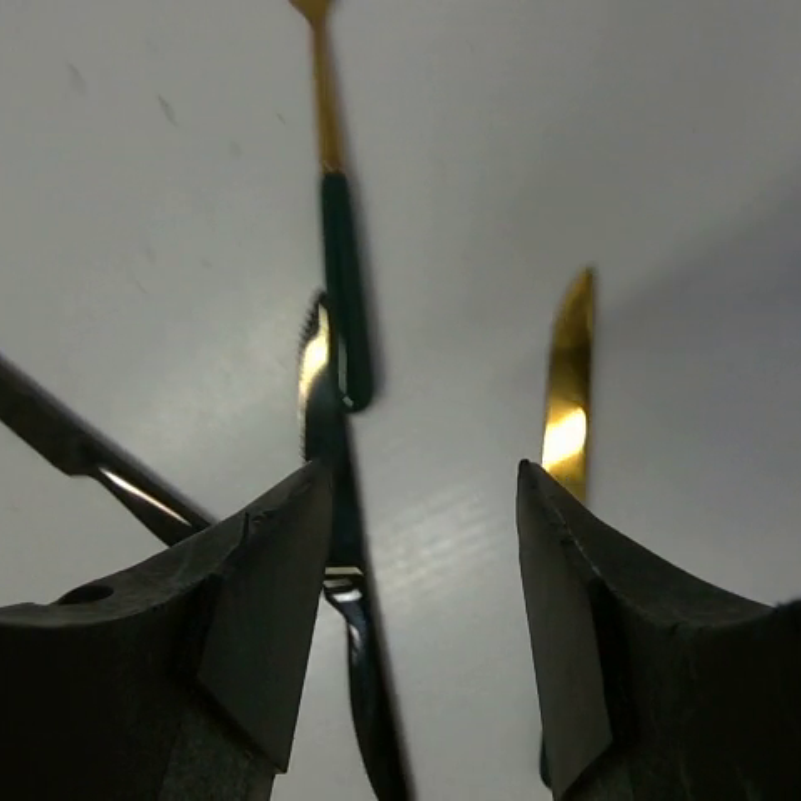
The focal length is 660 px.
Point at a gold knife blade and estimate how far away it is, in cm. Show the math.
Position in the image: (568, 418)
Edge pixels: (548, 382), (590, 384)
Span in the image = √((590 - 548)² + (384 - 382)²) = 42 px
True span ≈ 1.4 cm
Distance = focal length × true span / span in the image = 660 × 1.4 / 42 = 22.0 cm
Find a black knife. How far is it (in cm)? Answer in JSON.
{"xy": [4, 391], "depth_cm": 25.9}
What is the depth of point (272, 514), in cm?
10.8
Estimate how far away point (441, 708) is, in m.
0.26
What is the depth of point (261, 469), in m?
0.25
